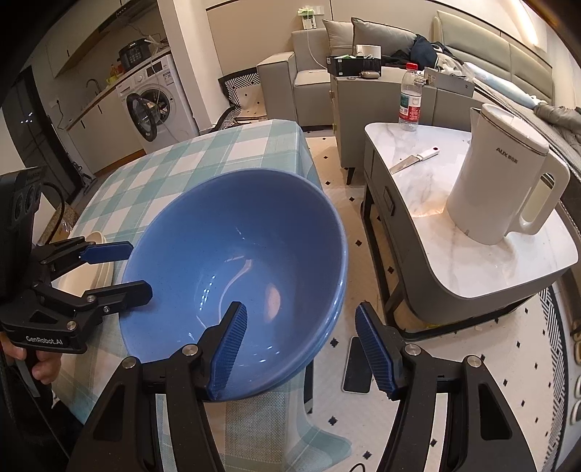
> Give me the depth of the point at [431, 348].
21.0 in from the camera.
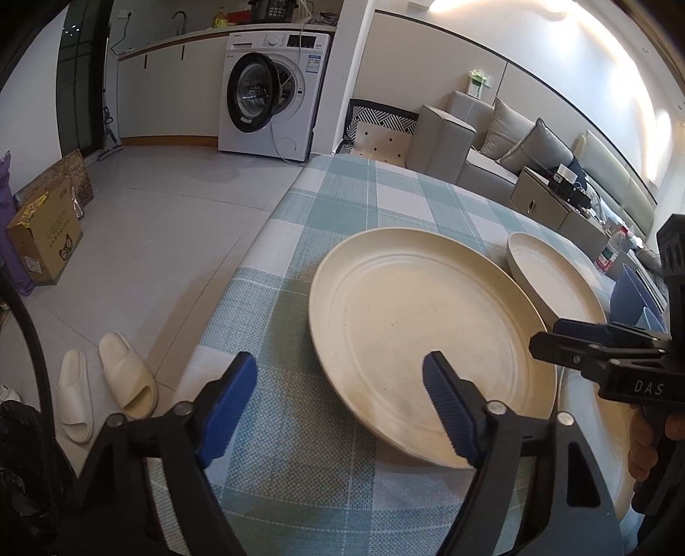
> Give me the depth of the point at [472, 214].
14.3 in from the camera.
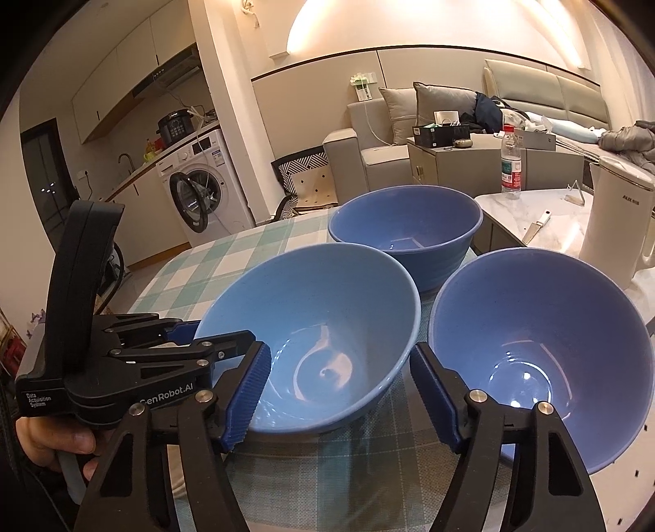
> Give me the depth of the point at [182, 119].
50.7 in from the camera.
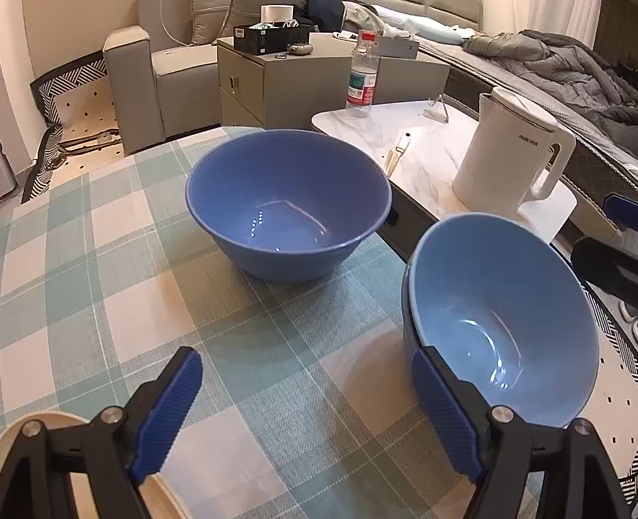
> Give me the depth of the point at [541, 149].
15.9 in from the camera.
